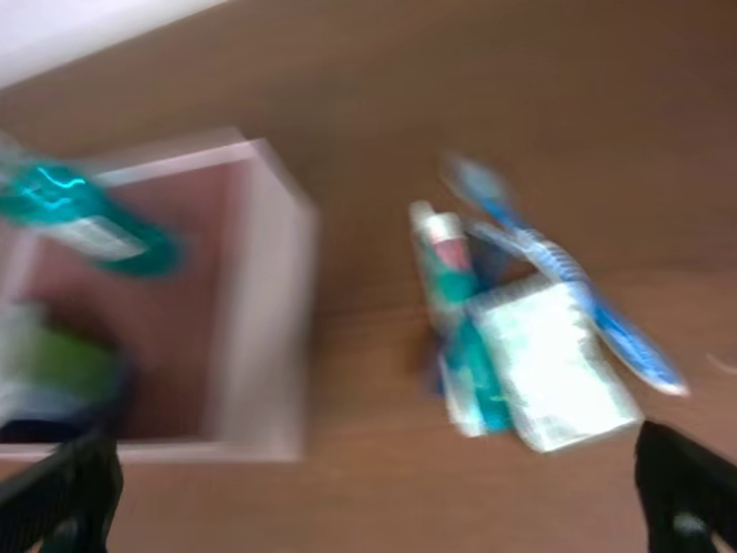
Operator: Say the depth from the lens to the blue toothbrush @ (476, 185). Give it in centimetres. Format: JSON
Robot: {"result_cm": 36.4}
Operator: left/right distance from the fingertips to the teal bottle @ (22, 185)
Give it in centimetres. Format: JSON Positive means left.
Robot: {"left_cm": 21.1}
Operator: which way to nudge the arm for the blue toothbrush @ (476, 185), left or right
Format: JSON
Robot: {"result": "right"}
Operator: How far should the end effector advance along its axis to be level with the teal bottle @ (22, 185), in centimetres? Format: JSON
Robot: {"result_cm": 23.0}
